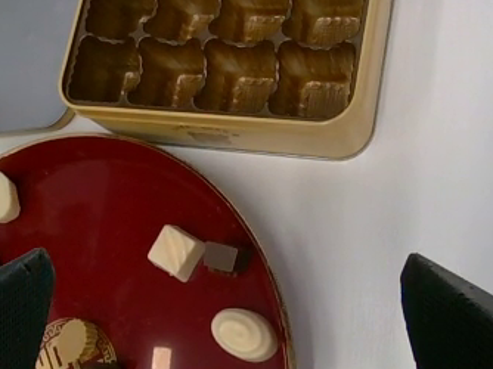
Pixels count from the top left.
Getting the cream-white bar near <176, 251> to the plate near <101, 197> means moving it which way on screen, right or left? left
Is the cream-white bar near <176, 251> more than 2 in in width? no
